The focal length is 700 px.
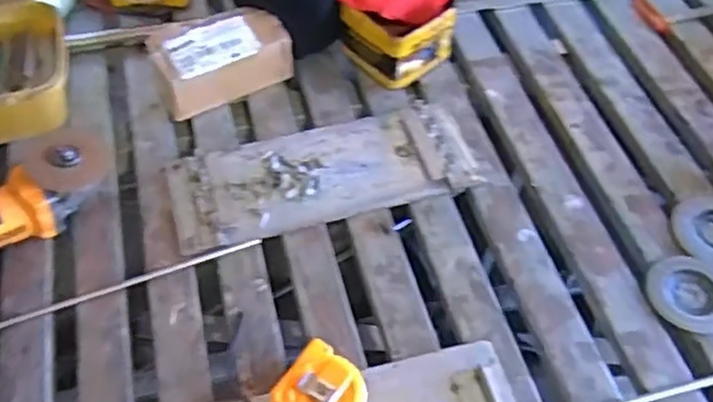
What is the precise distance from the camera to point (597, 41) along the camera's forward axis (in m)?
0.963

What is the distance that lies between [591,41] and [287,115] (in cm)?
43.6

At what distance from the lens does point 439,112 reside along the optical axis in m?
0.859

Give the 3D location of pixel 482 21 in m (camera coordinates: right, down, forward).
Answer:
(0.175, -0.252, 0.976)

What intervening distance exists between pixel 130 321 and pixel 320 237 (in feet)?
0.722

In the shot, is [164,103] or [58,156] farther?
[164,103]

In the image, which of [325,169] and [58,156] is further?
[325,169]

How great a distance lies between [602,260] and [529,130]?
0.184 meters

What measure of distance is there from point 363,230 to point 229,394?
8.78 inches

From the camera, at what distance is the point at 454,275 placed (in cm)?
75.1

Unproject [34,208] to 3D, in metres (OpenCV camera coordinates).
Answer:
(-0.334, 0.008, 0.706)

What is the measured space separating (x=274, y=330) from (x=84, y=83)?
0.434 meters

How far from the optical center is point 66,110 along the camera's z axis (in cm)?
86.9

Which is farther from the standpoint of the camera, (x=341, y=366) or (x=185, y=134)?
(x=185, y=134)

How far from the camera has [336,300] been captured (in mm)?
727

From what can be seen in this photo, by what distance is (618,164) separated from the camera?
0.841 m

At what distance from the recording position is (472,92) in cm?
94.9

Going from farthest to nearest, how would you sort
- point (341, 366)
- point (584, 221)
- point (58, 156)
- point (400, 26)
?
point (400, 26) → point (584, 221) → point (58, 156) → point (341, 366)

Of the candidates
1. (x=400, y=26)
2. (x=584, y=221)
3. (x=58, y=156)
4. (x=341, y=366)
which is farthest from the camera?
(x=400, y=26)

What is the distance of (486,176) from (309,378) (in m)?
0.327

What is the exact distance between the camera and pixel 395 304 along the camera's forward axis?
0.726m

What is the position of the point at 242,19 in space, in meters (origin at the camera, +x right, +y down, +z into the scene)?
(-0.145, -0.231, 0.870)

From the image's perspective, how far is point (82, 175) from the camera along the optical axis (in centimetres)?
75.1
